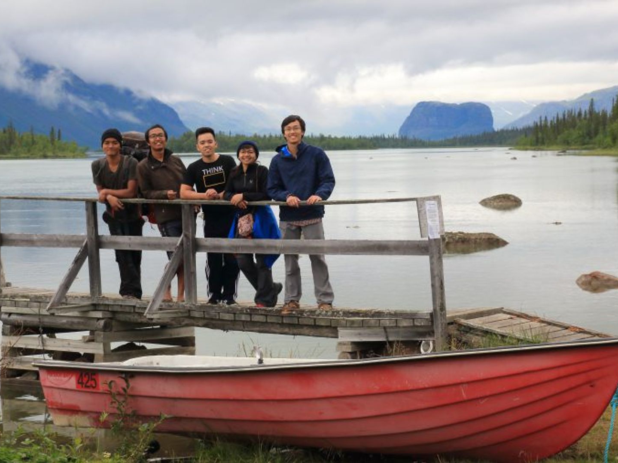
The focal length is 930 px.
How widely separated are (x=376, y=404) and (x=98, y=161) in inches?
225

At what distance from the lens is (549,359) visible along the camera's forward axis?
674 centimetres

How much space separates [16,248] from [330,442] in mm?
26168

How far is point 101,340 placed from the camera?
456 inches

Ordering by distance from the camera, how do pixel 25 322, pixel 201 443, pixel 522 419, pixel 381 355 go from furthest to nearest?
pixel 25 322 → pixel 381 355 → pixel 201 443 → pixel 522 419

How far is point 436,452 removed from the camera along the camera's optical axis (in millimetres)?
7381

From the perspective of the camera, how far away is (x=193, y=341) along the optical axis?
41.9ft

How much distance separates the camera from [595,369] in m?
6.77

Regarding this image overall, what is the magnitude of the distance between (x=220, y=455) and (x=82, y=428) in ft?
6.61

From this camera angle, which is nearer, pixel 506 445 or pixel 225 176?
pixel 506 445

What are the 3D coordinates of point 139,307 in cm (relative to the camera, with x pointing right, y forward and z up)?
(-204, 1126, -92)

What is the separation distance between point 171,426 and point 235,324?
2.52m

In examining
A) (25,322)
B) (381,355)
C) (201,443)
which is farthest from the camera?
(25,322)

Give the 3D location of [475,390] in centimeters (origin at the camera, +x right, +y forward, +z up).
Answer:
(124, 687, -119)

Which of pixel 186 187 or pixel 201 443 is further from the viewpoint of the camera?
pixel 186 187

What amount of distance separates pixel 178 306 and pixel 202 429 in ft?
9.84

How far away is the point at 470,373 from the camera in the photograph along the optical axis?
6816mm

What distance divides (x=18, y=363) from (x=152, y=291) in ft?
29.0

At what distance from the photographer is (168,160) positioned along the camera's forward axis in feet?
35.7

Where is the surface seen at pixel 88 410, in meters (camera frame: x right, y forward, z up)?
(-2.02, 8.55, -1.64)

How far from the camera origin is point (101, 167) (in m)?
11.1

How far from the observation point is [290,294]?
10.4 metres

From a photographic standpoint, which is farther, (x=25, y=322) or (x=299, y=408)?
(x=25, y=322)
